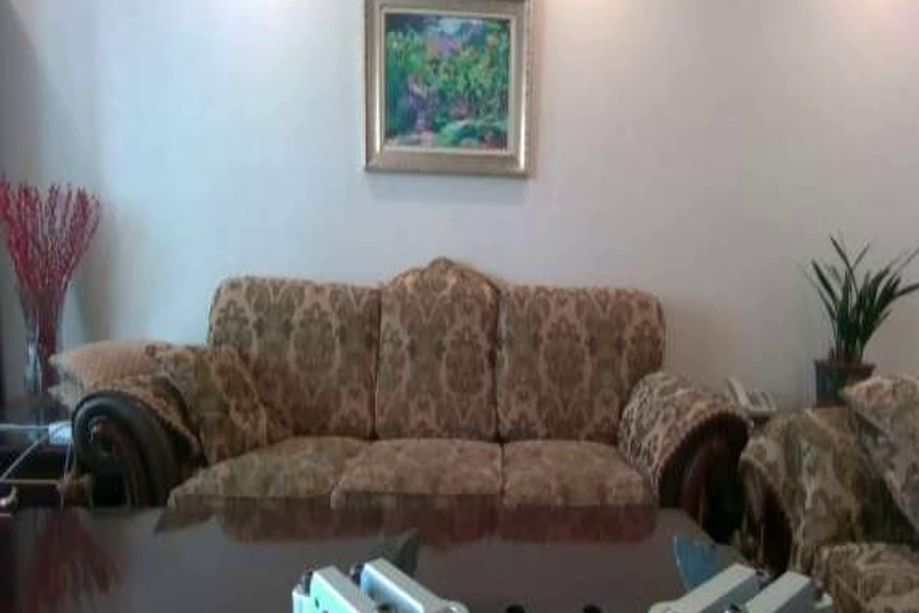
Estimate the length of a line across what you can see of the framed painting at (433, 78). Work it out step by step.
Actual size ≈ 80.7 cm
Edge pixels: (367, 78), (532, 80)
Size in pixels = √((532 − 367)² + (80 − 78)²) = 165 px
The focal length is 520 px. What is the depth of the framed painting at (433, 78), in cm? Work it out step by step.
Depth = focal length × actual size / size in pixels = 520 × 80.7 / 165 = 254.3 cm
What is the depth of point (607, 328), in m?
2.363
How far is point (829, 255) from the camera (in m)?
2.703
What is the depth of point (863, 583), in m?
1.249
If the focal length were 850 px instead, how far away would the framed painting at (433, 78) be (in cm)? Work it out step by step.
Depth = focal length × actual size / size in pixels = 850 × 80.7 / 165 = 415.7 cm
